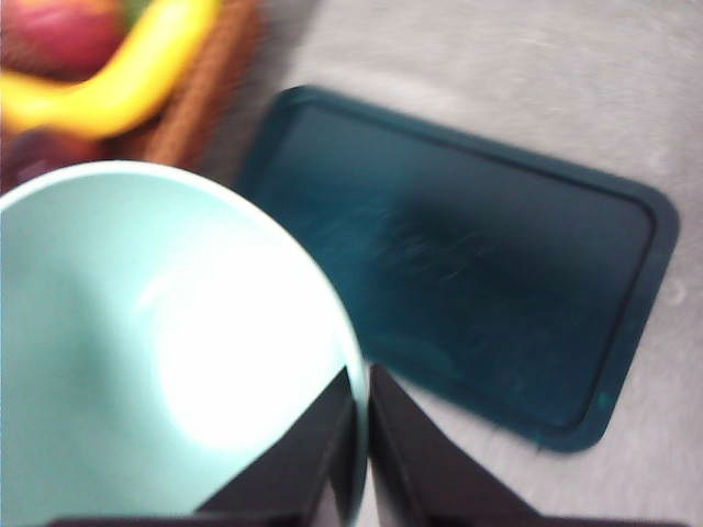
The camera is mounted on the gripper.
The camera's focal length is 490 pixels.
At its longest, the dark tray measures roughly 26.8 cm.
From the image, the width of the dark tray is estimated at 15.3 cm.
